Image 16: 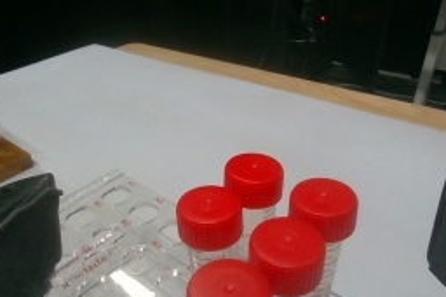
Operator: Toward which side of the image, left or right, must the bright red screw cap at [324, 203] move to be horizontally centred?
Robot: Left.
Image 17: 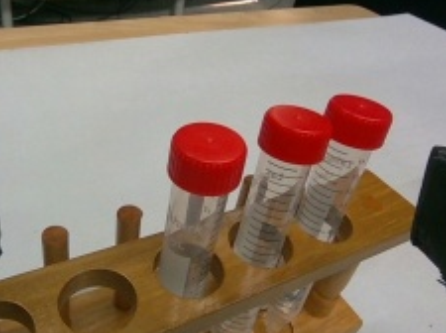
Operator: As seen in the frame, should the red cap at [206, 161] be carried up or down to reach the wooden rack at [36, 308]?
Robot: Down.
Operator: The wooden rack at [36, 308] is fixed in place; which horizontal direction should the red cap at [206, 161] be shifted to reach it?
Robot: Left.
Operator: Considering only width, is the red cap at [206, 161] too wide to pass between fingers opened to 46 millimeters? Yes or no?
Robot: No.
